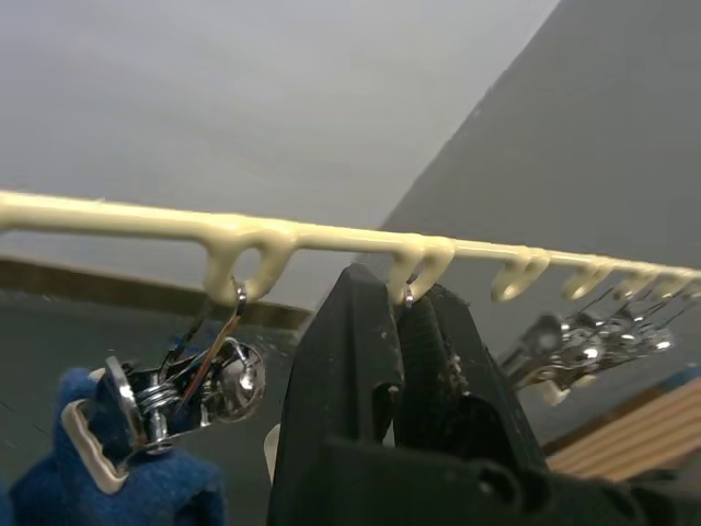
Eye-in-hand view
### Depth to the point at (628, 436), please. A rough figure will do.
Roughly 0.41 metres.

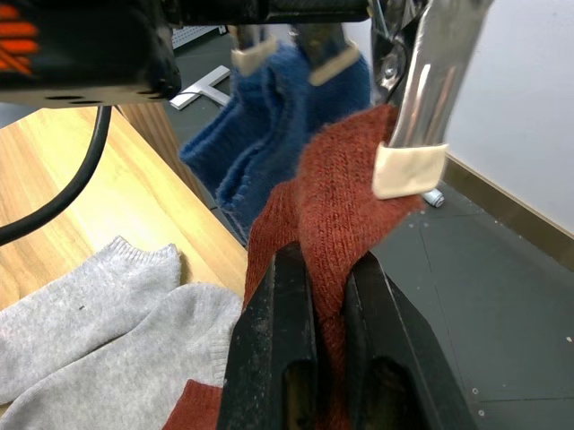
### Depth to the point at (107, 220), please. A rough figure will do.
Roughly 0.33 metres.

